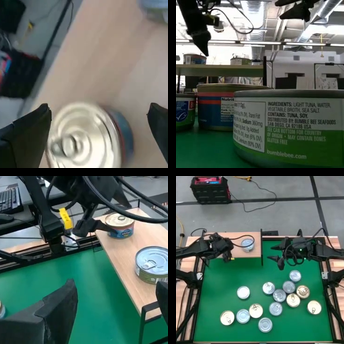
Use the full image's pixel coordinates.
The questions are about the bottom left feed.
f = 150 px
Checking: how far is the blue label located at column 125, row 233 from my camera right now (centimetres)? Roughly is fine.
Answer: About 41 cm.
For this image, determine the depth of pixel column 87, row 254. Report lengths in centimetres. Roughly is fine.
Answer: About 63 cm.
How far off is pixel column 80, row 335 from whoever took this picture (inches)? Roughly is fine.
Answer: About 15 in.
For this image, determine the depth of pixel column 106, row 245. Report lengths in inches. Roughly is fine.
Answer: About 16 in.
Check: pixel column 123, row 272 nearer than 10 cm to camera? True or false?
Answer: False.
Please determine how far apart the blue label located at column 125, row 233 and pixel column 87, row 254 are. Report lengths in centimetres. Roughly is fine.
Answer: About 25 cm.
